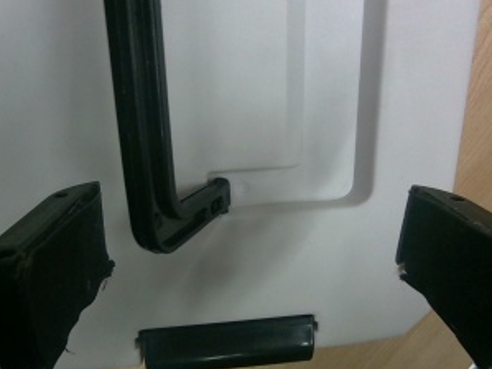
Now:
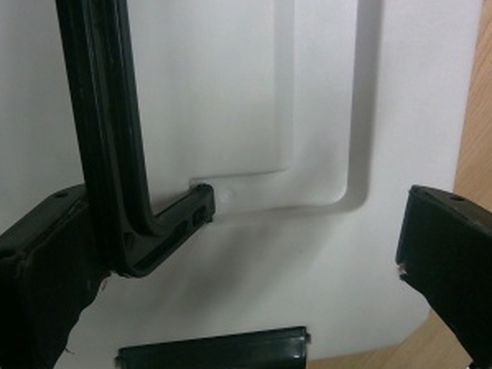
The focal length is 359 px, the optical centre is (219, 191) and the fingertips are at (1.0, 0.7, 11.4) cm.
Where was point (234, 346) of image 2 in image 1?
[246, 332]
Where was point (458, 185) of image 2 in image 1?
[460, 185]
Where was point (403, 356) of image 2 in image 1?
[409, 351]
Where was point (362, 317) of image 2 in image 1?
[367, 307]
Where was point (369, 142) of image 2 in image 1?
[373, 142]
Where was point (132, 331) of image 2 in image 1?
[152, 314]
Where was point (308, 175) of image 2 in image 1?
[316, 172]
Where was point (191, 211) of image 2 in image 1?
[209, 199]
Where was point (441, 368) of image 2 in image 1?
[446, 365]
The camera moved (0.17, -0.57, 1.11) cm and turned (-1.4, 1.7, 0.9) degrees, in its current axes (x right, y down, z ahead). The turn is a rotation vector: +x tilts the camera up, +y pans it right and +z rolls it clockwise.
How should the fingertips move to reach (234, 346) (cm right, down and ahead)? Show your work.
Match in image 1: (246, 332)
Lens distortion: small
Corrected for the turn = (246, 332) rotated by (1.4, -1.7, -0.9) degrees = (237, 321)
Shift in y = 321 - 346 = -25 px
Pixels from centre = 321 - 191 = 130 px
Depth = (focal length * move down - pixels from centre * move ahead) / shift = (359 * (-0.57) - 130 * 1.11) / (-25) = (-204.63 - 144.3) / (-25) = -348.93 / (-25) = 14.0 cm
Right of the camera = (x - centre x) * depth / focal length = (234 - 219) * 14.0 / 359 = 0.6 cm
Down from the camera = (y - centre y) * depth / focal length = (346 - 191) * 14.0 / 359 = 6.0 cm
Offset = (right, down, depth) - fingertips = (0.6, 6.0, 14.0) - (1.0, 0.7, 11.4) = (-0.4, 5.3, 2.6) cm
Between the fingers? no
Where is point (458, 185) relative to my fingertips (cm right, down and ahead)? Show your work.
Match in image 1: (460, 185)
Lens distortion: small
Corrected for the turn = (460, 185) rotated by (1.4, -1.7, -0.9) degrees = (445, 173)
Shift in x = 445 - 458 = -13 px
Pixels from centre = 445 - 219 = 226 px
Depth = (focal length * move right - pixels from centre * move ahead) / shift = (359 * 0.17 - 226 * 1.11) / (-13) = (61.03 - 250.86) / (-13) = -189.83 / (-13) = 14.6 cm
Right of the camera = (x - centre x) * depth / focal length = (458 - 219) * 14.6 / 359 = 9.7 cm
Down from the camera = (y - centre y) * depth / focal length = (185 - 191) * 14.6 / 359 = -0.2 cm
Offset = (right, down, depth) - fingertips = (9.7, -0.2, 14.6) - (1.0, 0.7, 11.4) = (8.7, -0.9, 3.2) cm
Between the fingers? no
